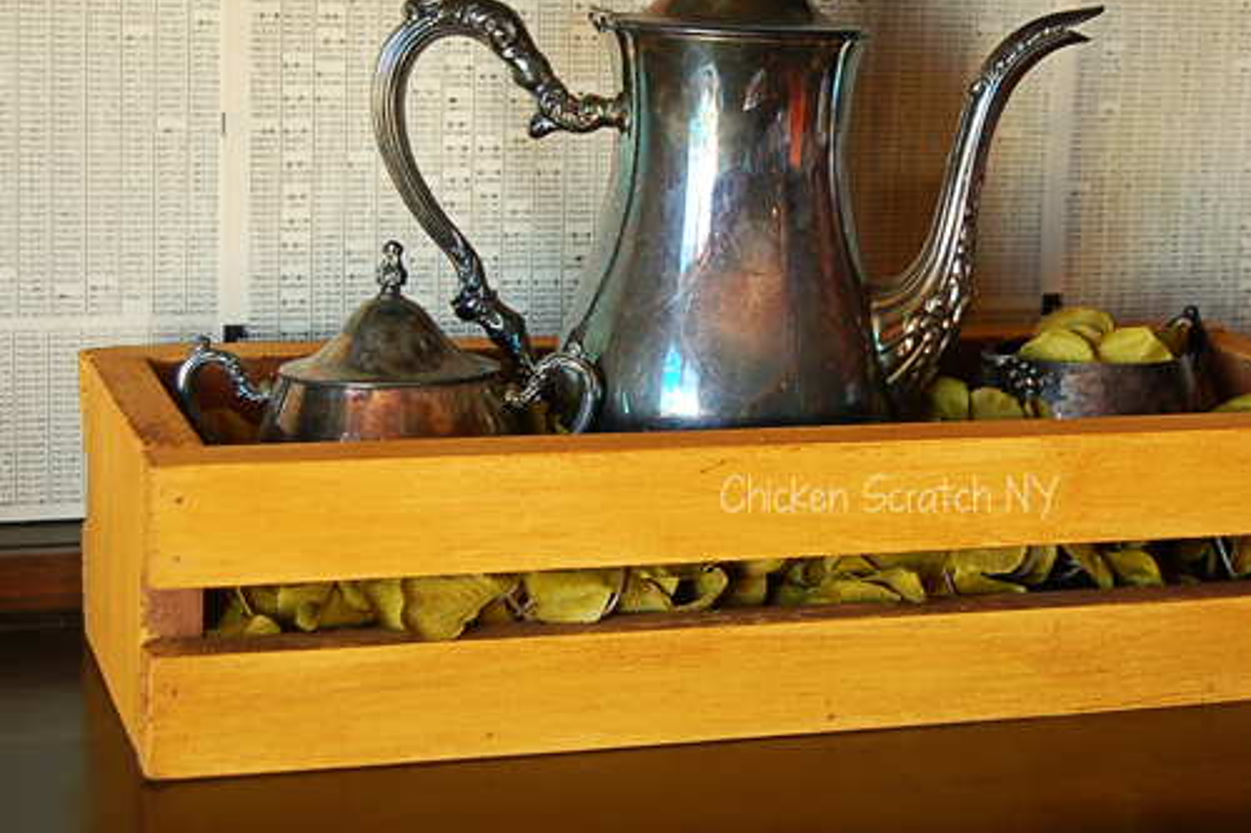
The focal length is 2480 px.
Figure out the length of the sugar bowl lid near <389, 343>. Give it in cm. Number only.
8.6
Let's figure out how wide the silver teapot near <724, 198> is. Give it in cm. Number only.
26.2
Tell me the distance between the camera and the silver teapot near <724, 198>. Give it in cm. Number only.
102.7
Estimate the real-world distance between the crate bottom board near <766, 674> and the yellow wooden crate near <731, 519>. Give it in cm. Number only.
6.6
